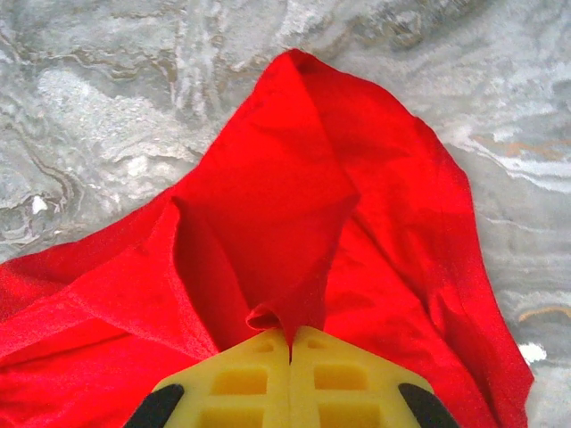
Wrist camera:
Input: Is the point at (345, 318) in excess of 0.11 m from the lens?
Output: yep
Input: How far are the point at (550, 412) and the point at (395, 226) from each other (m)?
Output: That's roughly 0.140 m.
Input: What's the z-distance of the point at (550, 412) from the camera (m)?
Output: It's about 0.203 m away.
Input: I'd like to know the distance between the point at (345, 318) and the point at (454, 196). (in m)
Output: That's roughly 0.104 m.
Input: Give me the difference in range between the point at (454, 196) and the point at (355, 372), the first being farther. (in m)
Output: That's about 0.135 m.
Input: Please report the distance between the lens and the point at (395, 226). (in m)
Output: The camera is 0.220 m from the point at (395, 226).
